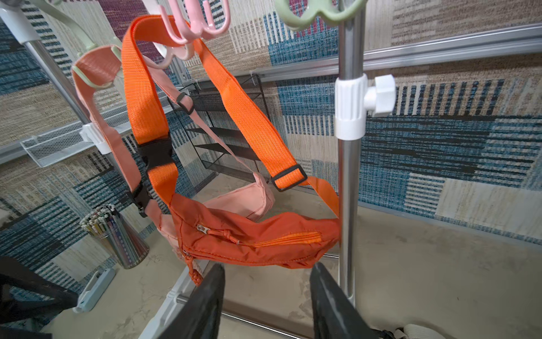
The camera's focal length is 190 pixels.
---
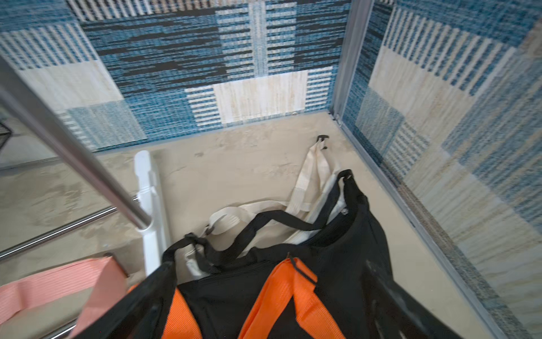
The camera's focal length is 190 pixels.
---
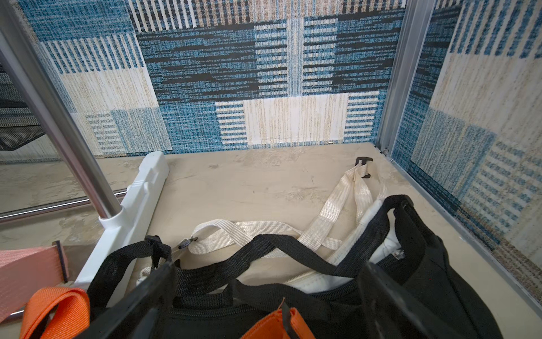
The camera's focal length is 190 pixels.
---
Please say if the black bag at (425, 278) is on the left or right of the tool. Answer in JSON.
{"estimate": "right"}
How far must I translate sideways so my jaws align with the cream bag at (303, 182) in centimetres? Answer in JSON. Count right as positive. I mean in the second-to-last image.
{"right_cm": 7.4}
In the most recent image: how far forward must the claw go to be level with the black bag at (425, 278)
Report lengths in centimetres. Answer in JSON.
{"estimate_cm": 3.6}
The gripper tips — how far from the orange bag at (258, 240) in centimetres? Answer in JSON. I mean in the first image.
{"estimate_cm": 24.3}
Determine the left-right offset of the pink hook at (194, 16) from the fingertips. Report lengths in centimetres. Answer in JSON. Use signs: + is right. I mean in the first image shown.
{"right_cm": -6.9}
